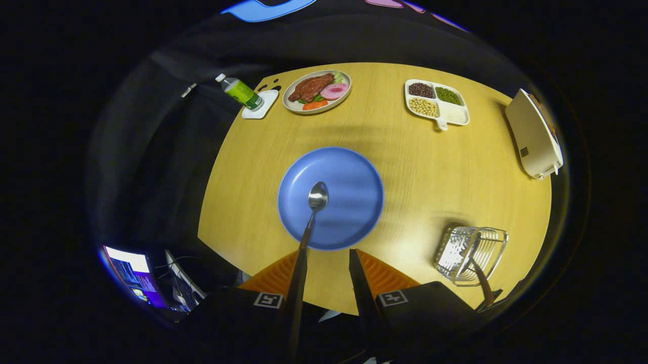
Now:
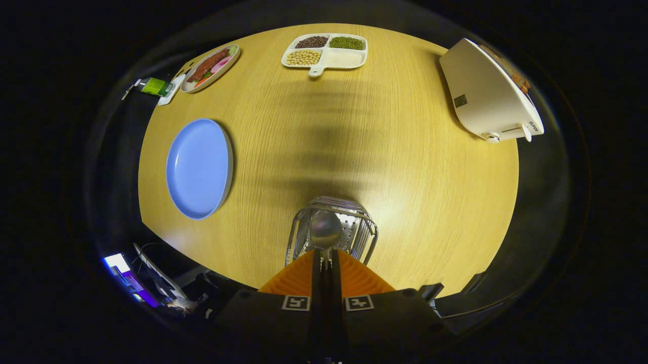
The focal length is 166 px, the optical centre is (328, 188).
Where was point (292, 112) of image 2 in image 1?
[429, 160]
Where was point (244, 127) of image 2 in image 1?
[386, 165]
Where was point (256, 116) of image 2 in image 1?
[396, 157]
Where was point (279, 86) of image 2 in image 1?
[411, 133]
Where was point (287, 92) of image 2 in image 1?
[420, 140]
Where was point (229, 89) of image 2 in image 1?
[354, 123]
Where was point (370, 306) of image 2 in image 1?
on the gripper
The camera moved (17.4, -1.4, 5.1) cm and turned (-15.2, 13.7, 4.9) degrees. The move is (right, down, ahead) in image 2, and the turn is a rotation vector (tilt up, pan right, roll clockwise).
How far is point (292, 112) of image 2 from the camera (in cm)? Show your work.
Match in image 1: (429, 160)
Lens distortion: too large to triangulate
Depth ≈ 23.1 cm
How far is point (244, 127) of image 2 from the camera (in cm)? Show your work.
Match in image 1: (386, 165)
Lens distortion: too large to triangulate
Depth ≈ 24.2 cm
